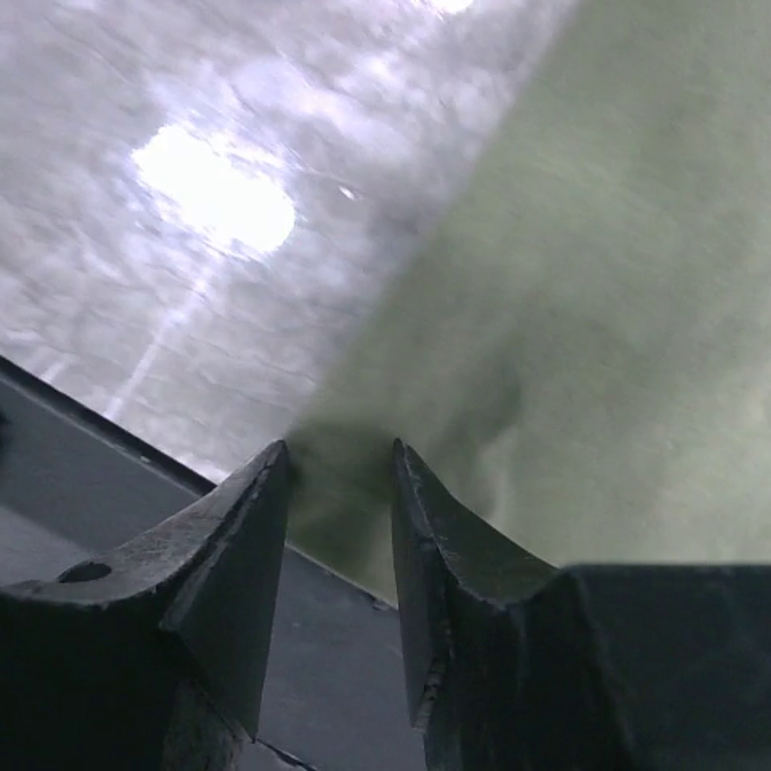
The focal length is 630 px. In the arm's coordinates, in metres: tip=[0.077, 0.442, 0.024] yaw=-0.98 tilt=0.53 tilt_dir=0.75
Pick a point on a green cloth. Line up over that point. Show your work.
Green cloth: pixel (615, 349)
Spot straight below the gripper: (342, 443)
Offset right in the image ~ 0.063 m
Offset up in the image ~ 0.026 m
Image right, in the arm's axes = (cos(yaw), sin(yaw)) = (cos(-0.98), sin(-0.98)) = (0.557, -0.830)
Image up, in the arm's axes = (-sin(yaw), cos(yaw)) = (0.830, 0.557)
Move = offset right * image right + offset up * image up = 0.063 * (0.557, -0.830) + 0.026 * (0.830, 0.557) = (0.057, -0.038) m
Target = tip + move = (0.077, 0.442) + (0.057, -0.038) = (0.134, 0.404) m
Distance to move = sqrt(0.057**2 + (-0.038)**2) = 0.069 m
Lined up before the move (within 0.02 m)? 0.069 >= 0.02, so no
